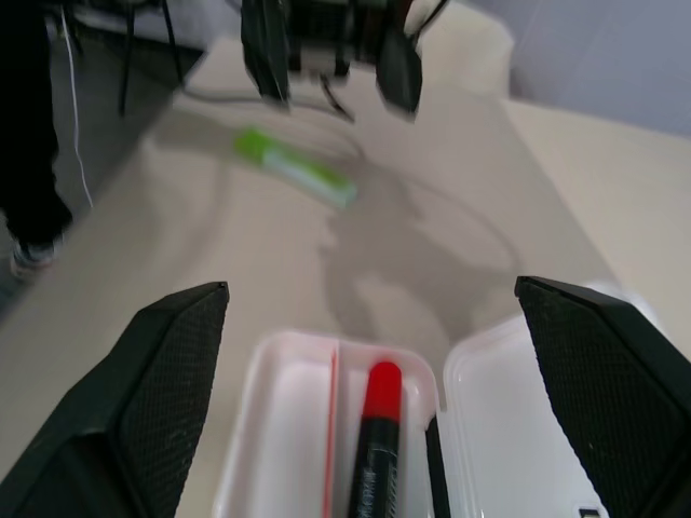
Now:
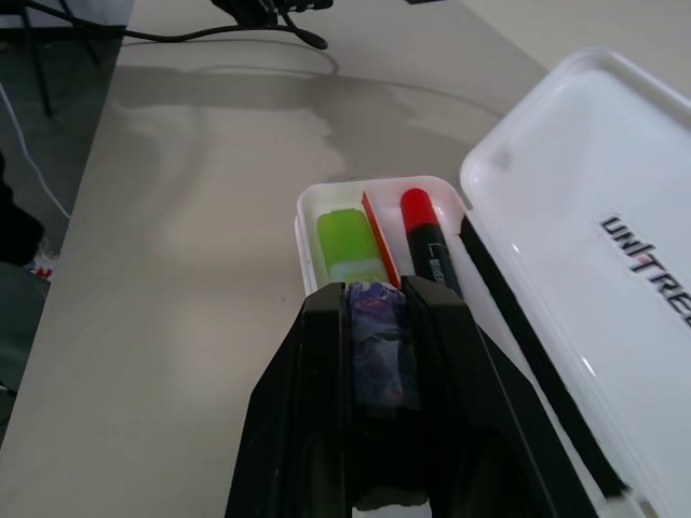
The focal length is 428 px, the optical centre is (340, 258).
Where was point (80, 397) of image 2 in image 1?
out of view
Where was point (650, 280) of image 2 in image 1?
out of view
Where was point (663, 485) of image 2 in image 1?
out of view
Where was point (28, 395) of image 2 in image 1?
out of view
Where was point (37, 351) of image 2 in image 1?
out of view
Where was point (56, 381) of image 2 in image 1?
out of view
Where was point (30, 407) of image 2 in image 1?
out of view
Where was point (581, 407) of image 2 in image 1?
out of view
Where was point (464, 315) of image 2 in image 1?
on the gripper
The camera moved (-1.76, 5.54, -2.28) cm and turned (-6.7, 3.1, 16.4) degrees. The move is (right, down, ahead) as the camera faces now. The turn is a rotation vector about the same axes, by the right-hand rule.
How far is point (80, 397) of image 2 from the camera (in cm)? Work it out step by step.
Same point in image 1: out of view, so can't triangulate
Estimated depth ≈ 16.5 cm
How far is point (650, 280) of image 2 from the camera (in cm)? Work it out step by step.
Same point in image 1: out of view, so can't triangulate
Estimated depth ≈ 14.9 cm
